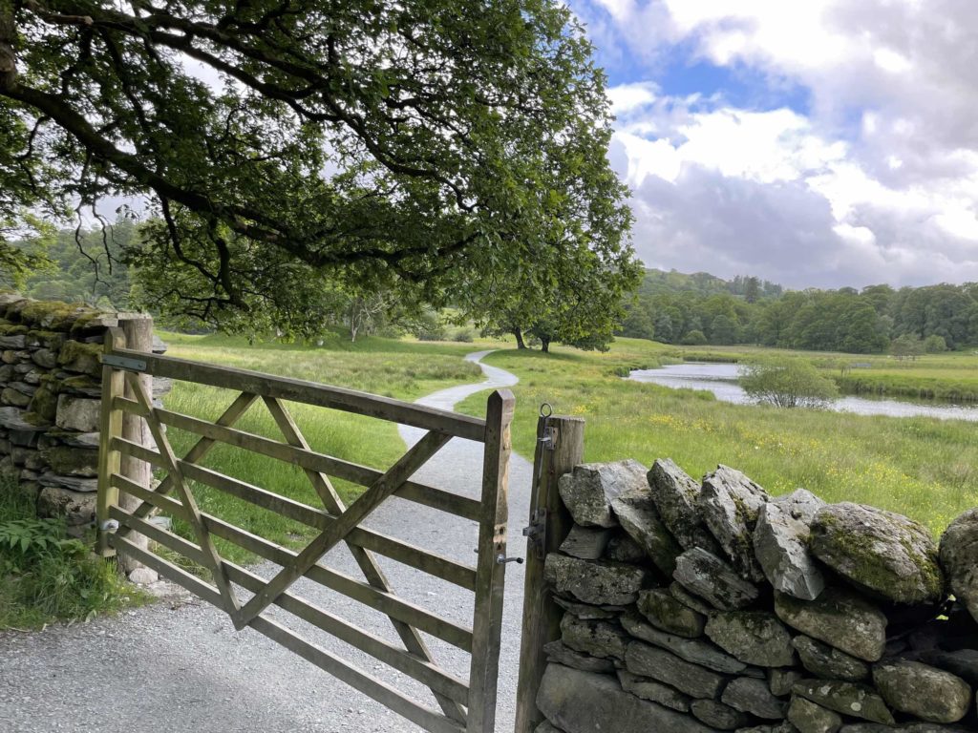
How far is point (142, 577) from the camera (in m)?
5.273
